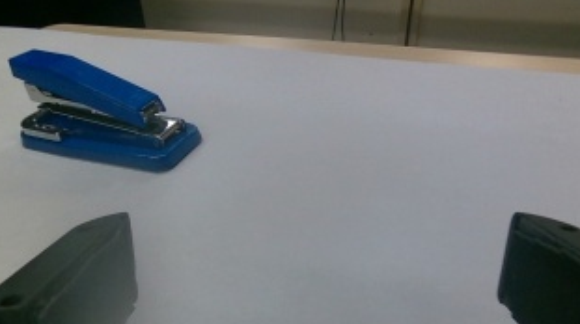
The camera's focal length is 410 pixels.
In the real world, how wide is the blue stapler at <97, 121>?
approximately 0.059 m

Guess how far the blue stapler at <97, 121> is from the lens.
approximately 0.271 m

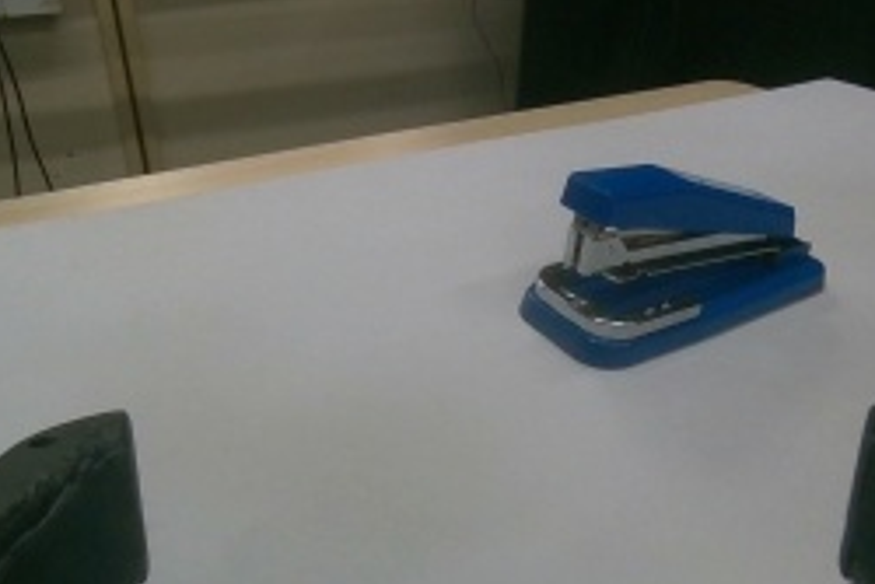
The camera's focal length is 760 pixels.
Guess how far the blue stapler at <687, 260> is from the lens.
approximately 0.295 m

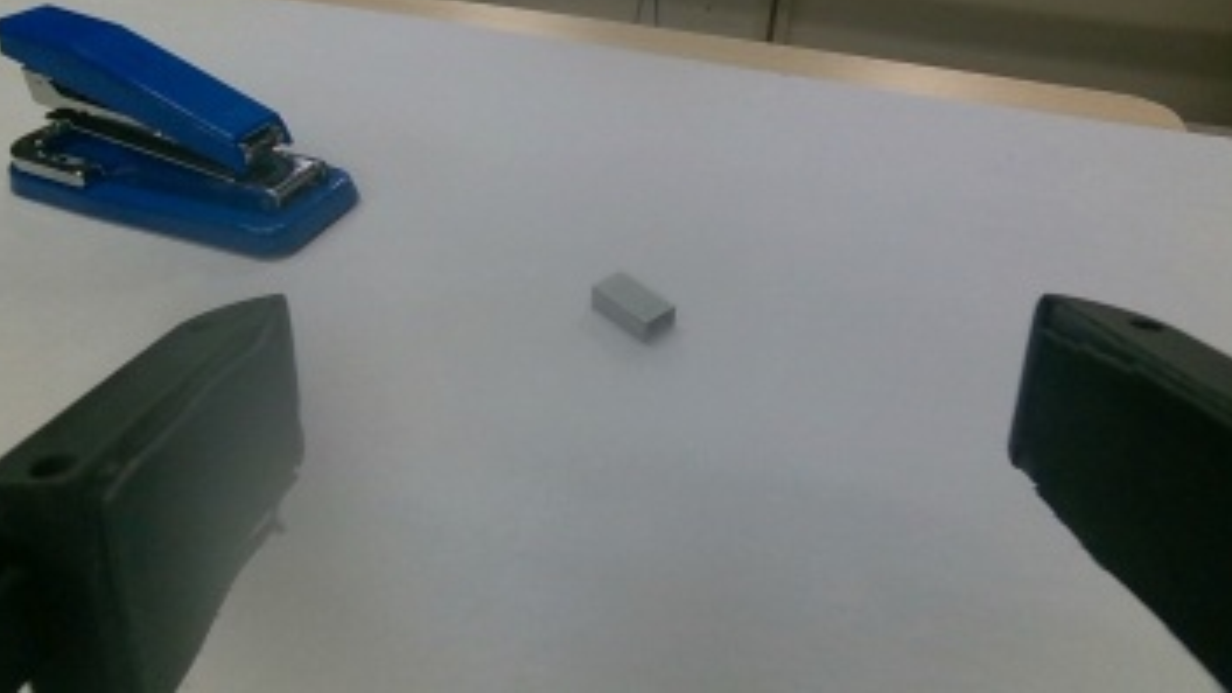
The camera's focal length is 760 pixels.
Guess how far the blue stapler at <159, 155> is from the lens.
approximately 0.269 m

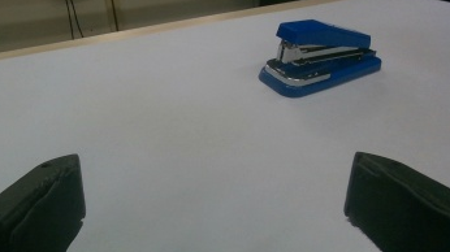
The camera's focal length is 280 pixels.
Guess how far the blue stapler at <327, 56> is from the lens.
approximately 0.282 m

